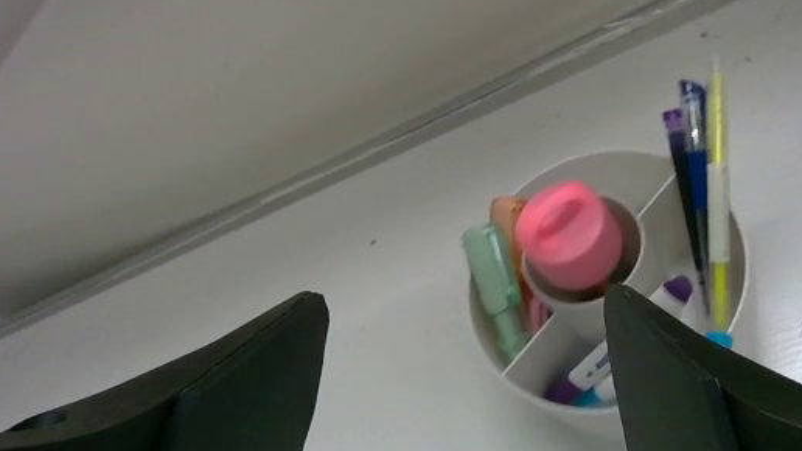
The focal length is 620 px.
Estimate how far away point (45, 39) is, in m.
0.48
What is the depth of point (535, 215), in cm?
27.0
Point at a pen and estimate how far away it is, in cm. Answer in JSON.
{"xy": [485, 244], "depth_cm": 33.2}
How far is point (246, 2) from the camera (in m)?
0.48
